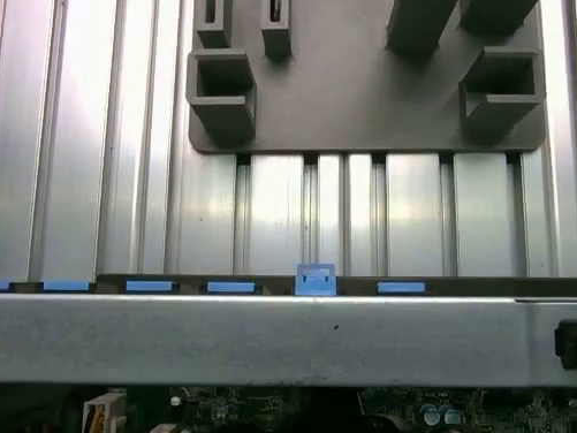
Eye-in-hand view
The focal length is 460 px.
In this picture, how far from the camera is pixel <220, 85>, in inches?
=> 10.1 inches
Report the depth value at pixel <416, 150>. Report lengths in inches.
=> 10.3 inches
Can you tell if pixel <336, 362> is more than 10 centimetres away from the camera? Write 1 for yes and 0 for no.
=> 0
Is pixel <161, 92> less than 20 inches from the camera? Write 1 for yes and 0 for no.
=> 1
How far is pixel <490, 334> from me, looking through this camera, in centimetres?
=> 8.2 centimetres
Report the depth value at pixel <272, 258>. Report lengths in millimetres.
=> 257 millimetres
